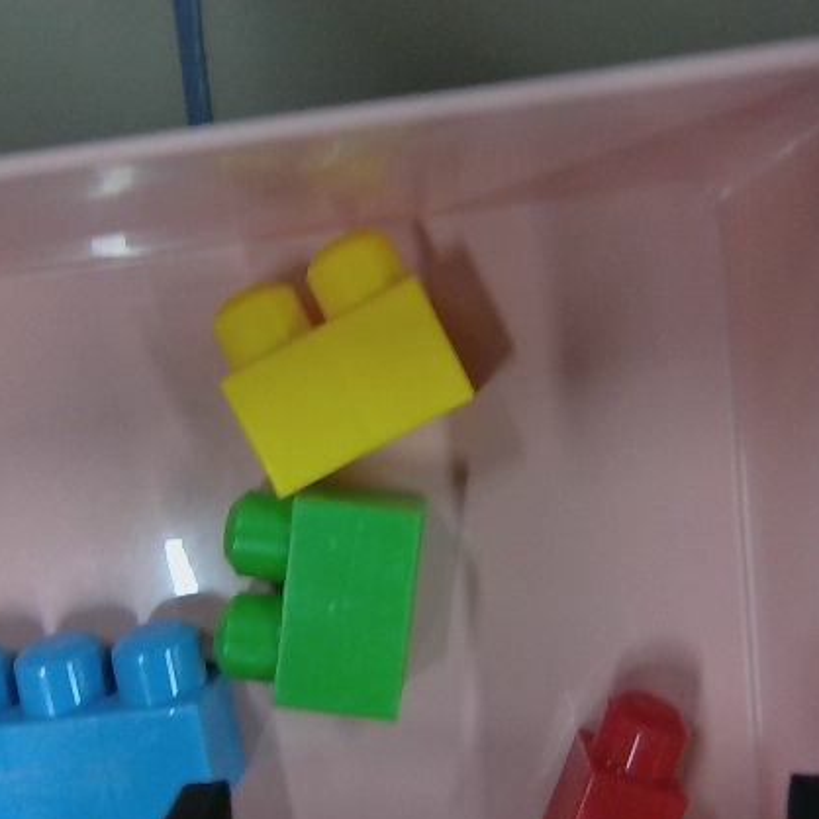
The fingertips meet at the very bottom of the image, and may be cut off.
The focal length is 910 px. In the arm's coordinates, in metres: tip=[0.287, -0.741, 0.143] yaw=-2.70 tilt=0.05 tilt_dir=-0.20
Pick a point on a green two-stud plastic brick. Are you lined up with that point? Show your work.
Green two-stud plastic brick: pixel (339, 549)
Spot straight below the gripper: (494, 621)
Error right in the image ~ -0.044 m
Error up in the image ~ 0.029 m
Image right, in the arm's axes = (cos(yaw), sin(yaw)) = (cos(-2.70), sin(-2.70)) = (-0.904, -0.427)
Image up, in the arm's axes = (-sin(yaw), cos(yaw)) = (0.427, -0.904)
Move = error right * image right + error up * image up = -0.044 * (-0.904, -0.427) + 0.029 * (0.427, -0.904) = (0.052, -0.007) m
Goal = tip + move = (0.287, -0.741) + (0.052, -0.007) = (0.339, -0.748) m
Distance to move = sqrt(0.052**2 + (-0.007)**2) = 0.052 m
Lined up (within 0.02 m)? 0.052 >= 0.02, so no
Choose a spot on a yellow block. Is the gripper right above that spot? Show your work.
Yellow block: pixel (336, 390)
Spot straight below the gripper: (494, 621)
Error right in the image ~ -0.043 m
Error up in the image ~ 0.075 m
Image right, in the arm's axes = (cos(yaw), sin(yaw)) = (cos(-2.70), sin(-2.70)) = (-0.904, -0.427)
Image up, in the arm's axes = (-sin(yaw), cos(yaw)) = (0.427, -0.904)
Move = error right * image right + error up * image up = -0.043 * (-0.904, -0.427) + 0.075 * (0.427, -0.904) = (0.071, -0.049) m
Goal = tip + move = (0.287, -0.741) + (0.071, -0.049) = (0.358, -0.790) m
Distance to move = sqrt(0.071**2 + (-0.049)**2) = 0.086 m
Lined up (within 0.02 m)? 0.086 >= 0.02, so no
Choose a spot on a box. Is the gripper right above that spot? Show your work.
Box: pixel (661, 255)
Spot straight below the gripper: (494, 621)
Error right in the image ~ 0.051 m
Error up in the image ~ 0.113 m
Image right, in the arm's axes = (cos(yaw), sin(yaw)) = (cos(-2.70), sin(-2.70)) = (-0.904, -0.427)
Image up, in the arm's axes = (-sin(yaw), cos(yaw)) = (0.427, -0.904)
Move = error right * image right + error up * image up = 0.051 * (-0.904, -0.427) + 0.113 * (0.427, -0.904) = (0.002, -0.124) m
Goal = tip + move = (0.287, -0.741) + (0.002, -0.124) = (0.289, -0.865) m
Distance to move = sqrt(0.002**2 + (-0.124)**2) = 0.124 m
Lined up (within 0.02 m)? 0.124 >= 0.02, so no
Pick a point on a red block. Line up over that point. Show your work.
Red block: pixel (618, 804)
Spot straight below the gripper: (494, 621)
Error right in the image ~ 0.035 m
Error up in the image ~ -0.050 m
Image right, in the arm's axes = (cos(yaw), sin(yaw)) = (cos(-2.70), sin(-2.70)) = (-0.904, -0.427)
Image up, in the arm's axes = (-sin(yaw), cos(yaw)) = (0.427, -0.904)
Move = error right * image right + error up * image up = 0.035 * (-0.904, -0.427) + (-0.050) * (0.427, -0.904) = (-0.053, 0.030) m
Goal = tip + move = (0.287, -0.741) + (-0.053, 0.030) = (0.234, -0.711) m
Distance to move = sqrt((-0.053)**2 + 0.030**2) = 0.061 m
Already lined up (within 0.02 m)? 0.061 >= 0.02, so no
